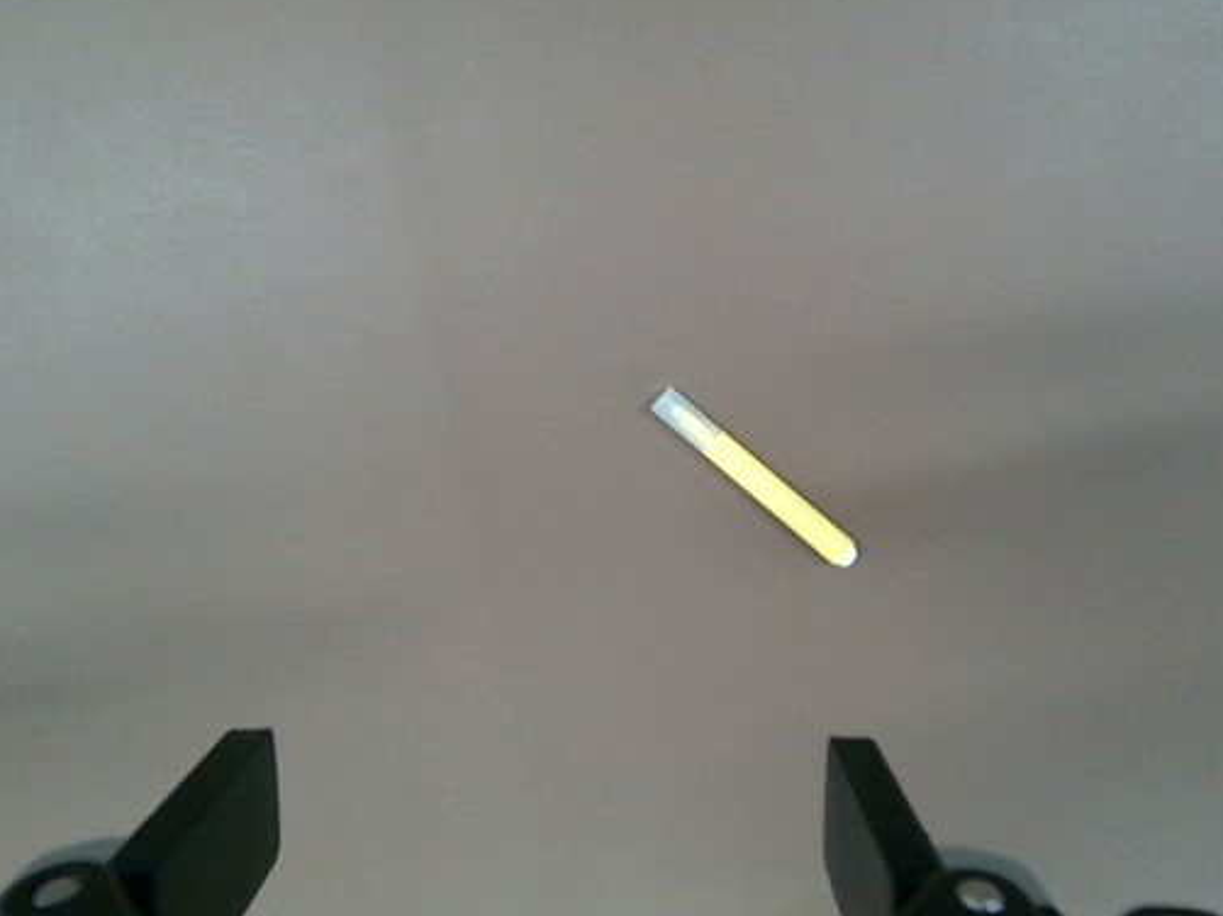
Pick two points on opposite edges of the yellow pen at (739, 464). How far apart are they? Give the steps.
Physical size ≈ 13.5 cm
Endpoints: (661, 397), (853, 562)
Apparent size = √((853 − 661)² + (562 − 397)²) = 253 px
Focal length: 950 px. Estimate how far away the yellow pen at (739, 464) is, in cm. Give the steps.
Distance = focal length × physical size ÷ apparent size = 950 × 13.5 ÷ 253 = 50.7 cm
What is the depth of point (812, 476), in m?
0.495
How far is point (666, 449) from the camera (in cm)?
49.3
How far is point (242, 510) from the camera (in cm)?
50.2
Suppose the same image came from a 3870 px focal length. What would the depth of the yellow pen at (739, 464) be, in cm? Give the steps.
Distance = focal length × physical size ÷ apparent size = 3870 × 13.5 ÷ 253 = 206.5 cm
